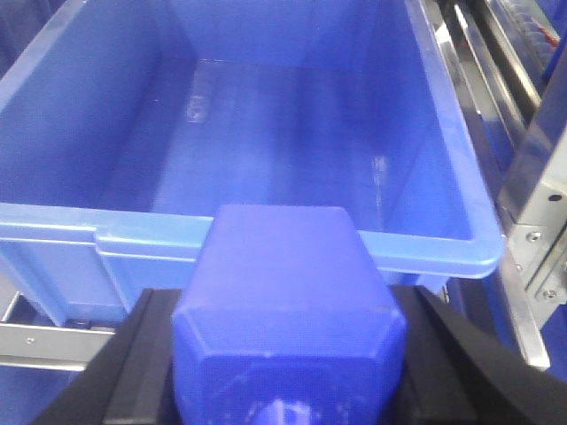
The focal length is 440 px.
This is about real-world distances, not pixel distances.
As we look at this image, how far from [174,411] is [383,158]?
0.439m

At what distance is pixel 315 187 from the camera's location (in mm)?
502

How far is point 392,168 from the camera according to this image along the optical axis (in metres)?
0.448

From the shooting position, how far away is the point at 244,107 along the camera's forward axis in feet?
1.941

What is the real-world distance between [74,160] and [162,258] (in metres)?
0.221

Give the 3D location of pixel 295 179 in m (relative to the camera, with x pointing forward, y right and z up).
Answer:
(0.509, 0.014, 0.022)

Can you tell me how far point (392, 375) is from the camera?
2.92 inches

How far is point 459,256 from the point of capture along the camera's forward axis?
251 mm

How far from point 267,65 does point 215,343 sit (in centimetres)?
62.9

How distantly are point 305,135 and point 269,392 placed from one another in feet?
1.668

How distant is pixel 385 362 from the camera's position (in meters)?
0.069

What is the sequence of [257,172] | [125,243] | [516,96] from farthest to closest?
[516,96] > [257,172] > [125,243]

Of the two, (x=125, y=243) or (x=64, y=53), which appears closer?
(x=125, y=243)

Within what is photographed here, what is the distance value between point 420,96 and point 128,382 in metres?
0.357

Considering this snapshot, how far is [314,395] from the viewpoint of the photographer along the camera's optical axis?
67 millimetres

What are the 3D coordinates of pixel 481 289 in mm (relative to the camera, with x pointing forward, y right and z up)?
(456, 202, -93)

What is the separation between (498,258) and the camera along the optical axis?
254 millimetres

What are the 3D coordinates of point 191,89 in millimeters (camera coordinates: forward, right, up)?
(610, -126, 149)

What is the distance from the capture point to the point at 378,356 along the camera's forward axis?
67 millimetres

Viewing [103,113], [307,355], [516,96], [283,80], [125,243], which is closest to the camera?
[307,355]

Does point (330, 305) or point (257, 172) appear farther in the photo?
point (257, 172)

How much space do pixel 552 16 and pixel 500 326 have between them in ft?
2.185

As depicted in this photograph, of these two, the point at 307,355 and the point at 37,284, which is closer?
the point at 307,355
